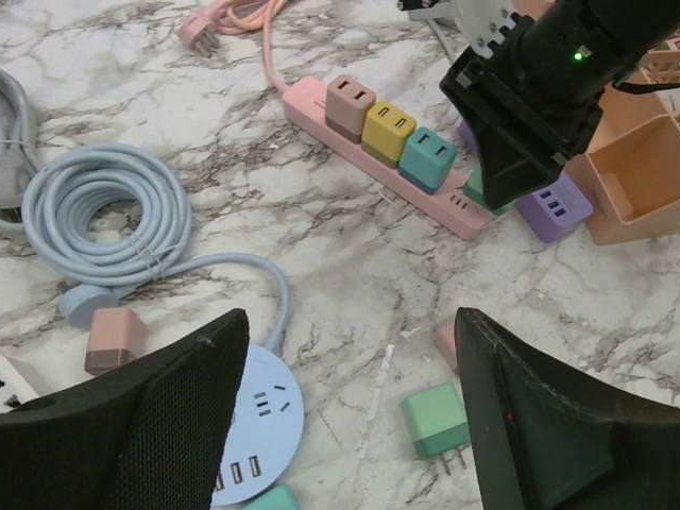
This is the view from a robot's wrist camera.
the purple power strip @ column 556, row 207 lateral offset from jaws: right: 7.1 in
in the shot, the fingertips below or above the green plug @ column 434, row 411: above
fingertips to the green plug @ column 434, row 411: 8.4 in
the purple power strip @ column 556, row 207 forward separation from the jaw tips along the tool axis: 9.1 in
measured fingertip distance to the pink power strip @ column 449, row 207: 11.2 in
